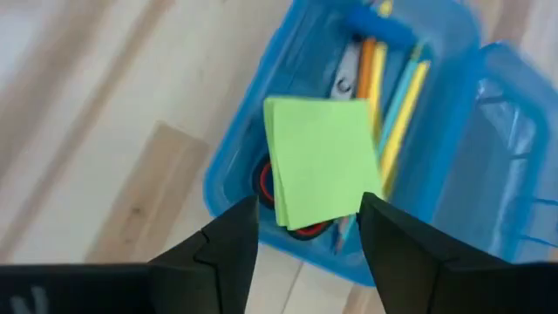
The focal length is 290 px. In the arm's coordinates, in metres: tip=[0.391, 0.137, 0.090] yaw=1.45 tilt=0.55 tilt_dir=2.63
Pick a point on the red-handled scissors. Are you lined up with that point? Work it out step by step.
Red-handled scissors: at (262, 180)
Spot straight below the gripper: (281, 204)
Gap right in the image: about -0.007 m
Gap up in the image: about 0.014 m
Image right, in the arm's axes = (cos(yaw), sin(yaw)) = (cos(1.45), sin(1.45)) = (0.121, 0.993)
Image up, in the arm's axes = (-sin(yaw), cos(yaw)) = (-0.993, 0.121)
Move = gap right * image right + gap up * image up = -0.007 * (0.121, 0.993) + 0.014 * (-0.993, 0.121) = (-0.015, -0.005) m
Goal = tip + move = (0.391, 0.137) + (-0.015, -0.005) = (0.376, 0.132) m
Distance to move = sqrt((-0.015)^2 + (-0.005)^2) = 0.016 m
Lined up (within 0.02 m)? 0.016 < 0.02, so yes
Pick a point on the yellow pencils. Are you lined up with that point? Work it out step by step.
Yellow pencils: at (407, 107)
Spot straight below the gripper: (281, 204)
Gap right in the image: about 0.107 m
Gap up in the image: about 0.073 m
Image right, in the arm's axes = (cos(yaw), sin(yaw)) = (cos(1.45), sin(1.45)) = (0.121, 0.993)
Image up, in the arm's axes = (-sin(yaw), cos(yaw)) = (-0.993, 0.121)
Move = gap right * image right + gap up * image up = 0.107 * (0.121, 0.993) + 0.073 * (-0.993, 0.121) = (-0.060, 0.115) m
Goal = tip + move = (0.391, 0.137) + (-0.060, 0.115) = (0.331, 0.252) m
Distance to move = sqrt((-0.060)^2 + 0.115^2) = 0.130 m
Lined up (within 0.02 m)? 0.130 >= 0.02, so no
